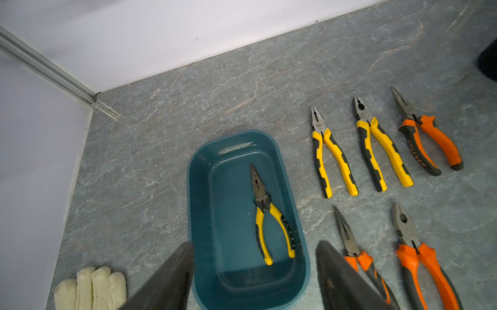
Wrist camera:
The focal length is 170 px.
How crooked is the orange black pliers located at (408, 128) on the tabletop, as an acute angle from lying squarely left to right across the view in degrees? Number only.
79

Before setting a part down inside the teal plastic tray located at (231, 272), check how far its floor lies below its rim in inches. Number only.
2.5

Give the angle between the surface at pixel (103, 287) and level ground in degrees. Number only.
9

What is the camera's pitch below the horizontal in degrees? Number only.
65

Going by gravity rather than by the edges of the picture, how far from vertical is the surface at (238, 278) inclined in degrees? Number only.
84

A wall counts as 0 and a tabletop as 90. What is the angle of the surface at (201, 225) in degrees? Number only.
6

